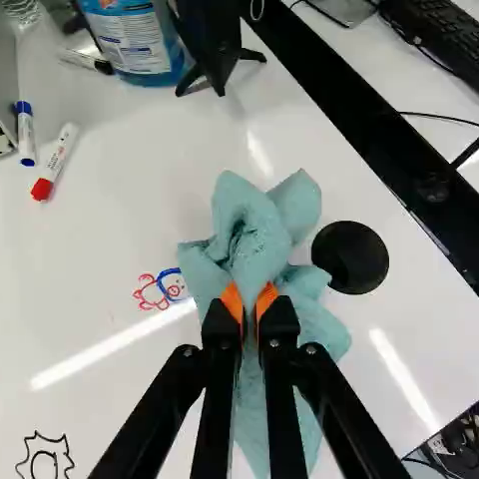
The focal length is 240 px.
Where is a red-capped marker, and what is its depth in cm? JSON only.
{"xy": [43, 187], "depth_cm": 31.1}
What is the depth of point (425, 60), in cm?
36.7
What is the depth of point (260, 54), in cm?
37.0
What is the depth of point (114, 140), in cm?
34.5
